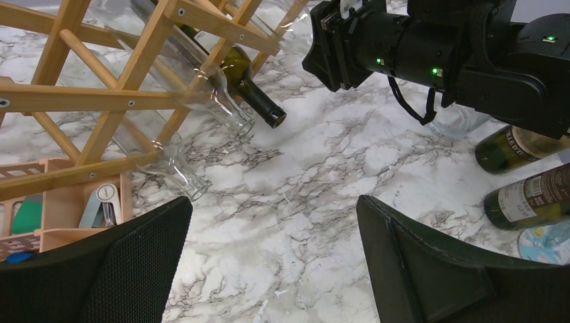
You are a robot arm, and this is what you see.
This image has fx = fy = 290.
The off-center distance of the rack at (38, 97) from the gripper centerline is 18.0 cm left.
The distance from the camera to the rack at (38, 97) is 21.7 cm.
